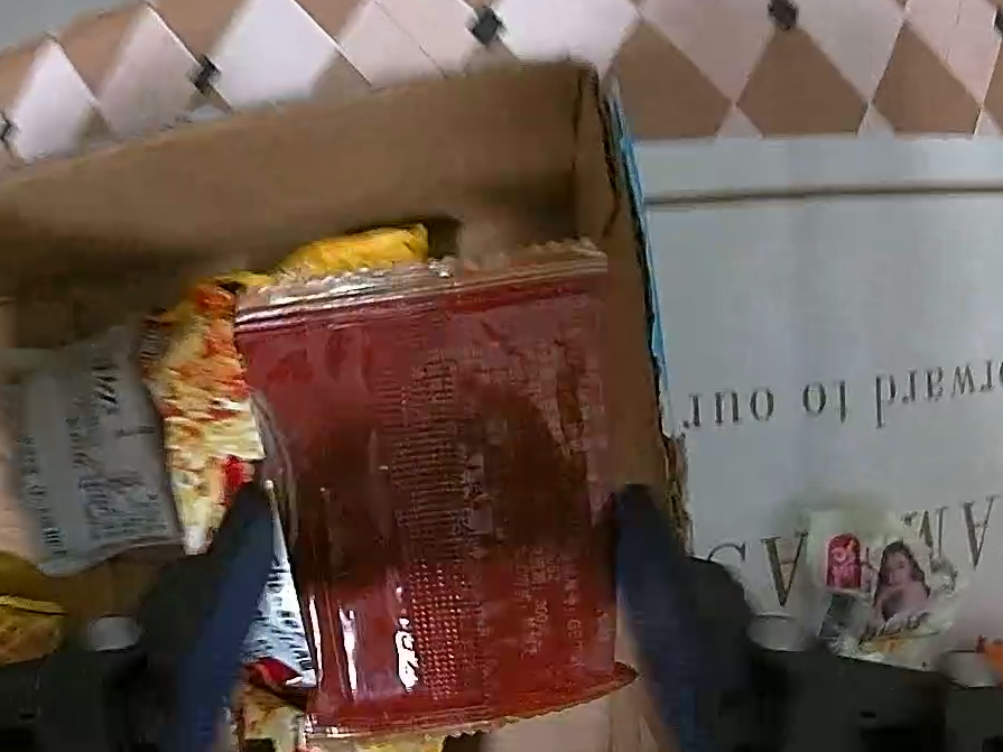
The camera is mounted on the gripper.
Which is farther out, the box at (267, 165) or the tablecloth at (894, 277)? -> The more distant is the tablecloth.
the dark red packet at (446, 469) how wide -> The dark red packet at (446, 469): about 4.9 cm.
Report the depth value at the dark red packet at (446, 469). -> That's 10.2 cm.
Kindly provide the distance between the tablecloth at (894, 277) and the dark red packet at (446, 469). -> roughly 20.2 cm
